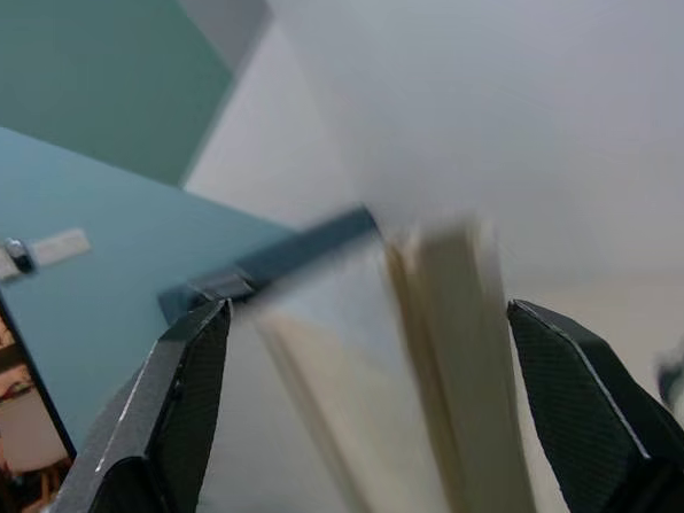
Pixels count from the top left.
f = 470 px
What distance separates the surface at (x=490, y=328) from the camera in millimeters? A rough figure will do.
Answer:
114
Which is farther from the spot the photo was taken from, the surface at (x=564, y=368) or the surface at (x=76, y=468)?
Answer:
surface at (x=564, y=368)
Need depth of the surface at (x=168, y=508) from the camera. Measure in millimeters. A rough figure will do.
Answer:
71
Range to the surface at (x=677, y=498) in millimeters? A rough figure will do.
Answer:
68
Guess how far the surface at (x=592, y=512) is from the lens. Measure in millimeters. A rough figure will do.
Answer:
77
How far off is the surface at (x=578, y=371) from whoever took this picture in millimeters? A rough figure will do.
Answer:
84
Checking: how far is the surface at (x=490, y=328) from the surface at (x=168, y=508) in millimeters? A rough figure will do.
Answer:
79
